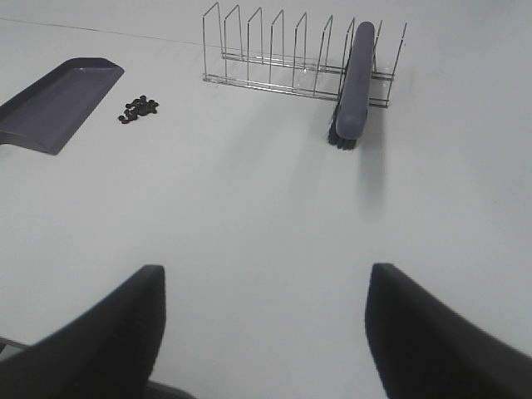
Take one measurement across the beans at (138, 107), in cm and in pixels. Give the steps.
Physical size ≈ 5.0 cm
Edges: (123, 113), (155, 102)
Apparent size = sqrt((155 - 123)^2 + (113 - 102)^2) = 34 px
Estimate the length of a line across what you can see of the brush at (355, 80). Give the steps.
Physical size ≈ 3.0 cm
Edges: (345, 78), (370, 83)
Apparent size = sqrt((370 - 345)^2 + (83 - 78)^2) = 25 px
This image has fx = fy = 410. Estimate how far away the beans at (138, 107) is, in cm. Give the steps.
Distance = focal length * physical size / apparent size = 410 * 5.0 / 34 = 60.3 cm
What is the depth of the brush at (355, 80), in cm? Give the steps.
Distance = focal length * physical size / apparent size = 410 * 3.0 / 25 = 49.2 cm
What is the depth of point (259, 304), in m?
0.398
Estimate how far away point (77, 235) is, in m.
0.451
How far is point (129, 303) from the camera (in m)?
0.092
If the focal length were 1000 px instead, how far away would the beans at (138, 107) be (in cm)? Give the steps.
Distance = focal length * physical size / apparent size = 1000 * 5.0 / 34 = 147.1 cm
